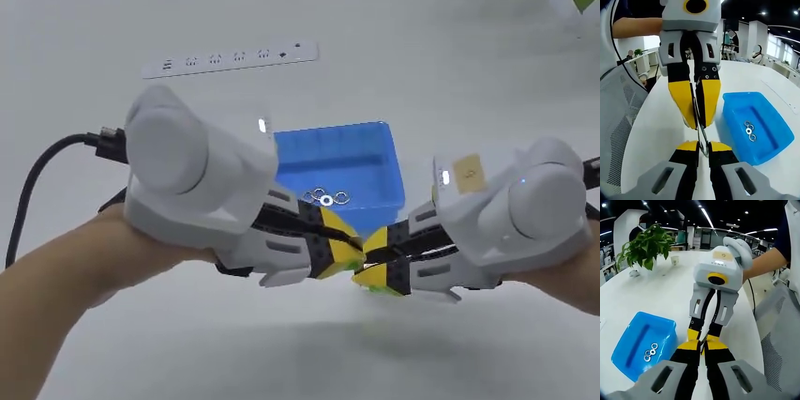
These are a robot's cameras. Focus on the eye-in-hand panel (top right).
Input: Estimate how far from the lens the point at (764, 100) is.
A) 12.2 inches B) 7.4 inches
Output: B
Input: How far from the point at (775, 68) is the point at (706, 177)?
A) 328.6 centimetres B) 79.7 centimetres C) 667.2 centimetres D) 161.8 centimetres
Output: A
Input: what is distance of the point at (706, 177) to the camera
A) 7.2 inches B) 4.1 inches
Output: B
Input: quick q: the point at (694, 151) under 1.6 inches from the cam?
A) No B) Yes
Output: A
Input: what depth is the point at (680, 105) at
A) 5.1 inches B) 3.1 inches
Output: B
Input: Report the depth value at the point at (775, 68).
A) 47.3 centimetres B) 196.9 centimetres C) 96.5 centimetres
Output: B
